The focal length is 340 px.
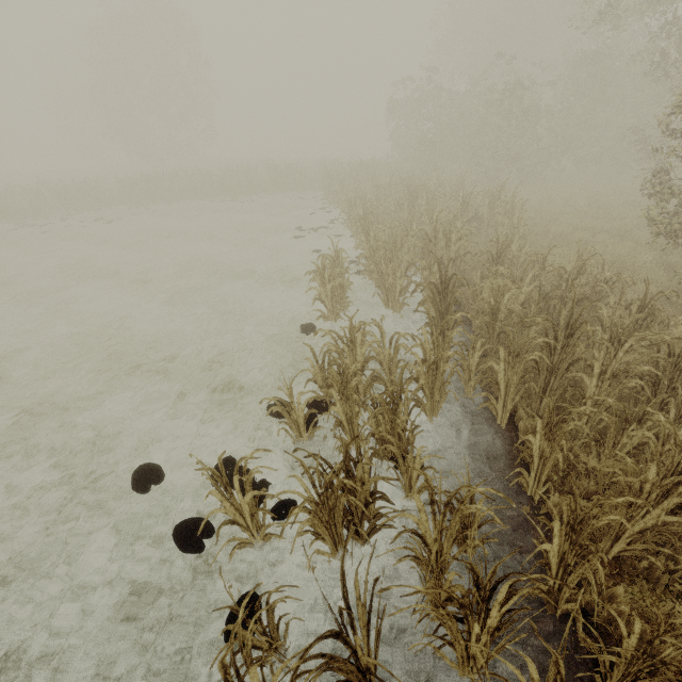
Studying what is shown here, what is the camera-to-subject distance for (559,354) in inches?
182

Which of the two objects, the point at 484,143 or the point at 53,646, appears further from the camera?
the point at 484,143

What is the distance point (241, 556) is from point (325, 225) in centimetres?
1518

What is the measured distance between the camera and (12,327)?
9.89m

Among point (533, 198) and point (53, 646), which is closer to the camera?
point (53, 646)

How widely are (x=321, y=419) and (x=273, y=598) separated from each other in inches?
105

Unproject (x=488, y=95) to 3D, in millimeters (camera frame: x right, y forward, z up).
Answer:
(7209, 16656, 11998)

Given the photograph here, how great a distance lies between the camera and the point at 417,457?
152 inches

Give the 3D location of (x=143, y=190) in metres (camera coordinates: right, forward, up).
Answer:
(-12.38, 21.36, 9.44)

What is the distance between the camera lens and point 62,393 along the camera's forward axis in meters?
7.27

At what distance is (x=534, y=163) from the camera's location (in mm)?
18750

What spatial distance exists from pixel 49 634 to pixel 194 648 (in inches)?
66.7

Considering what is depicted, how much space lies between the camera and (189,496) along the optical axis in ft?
16.5

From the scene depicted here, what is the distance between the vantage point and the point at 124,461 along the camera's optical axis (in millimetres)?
5637

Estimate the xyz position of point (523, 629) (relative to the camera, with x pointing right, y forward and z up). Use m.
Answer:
(1.69, 3.16, -2.67)

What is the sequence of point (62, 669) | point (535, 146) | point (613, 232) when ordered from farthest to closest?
point (535, 146), point (613, 232), point (62, 669)

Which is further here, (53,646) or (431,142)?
(431,142)

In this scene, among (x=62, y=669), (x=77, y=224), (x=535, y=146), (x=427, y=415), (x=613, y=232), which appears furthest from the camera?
(x=77, y=224)

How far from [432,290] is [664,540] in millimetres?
4229

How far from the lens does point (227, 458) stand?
4.91 metres
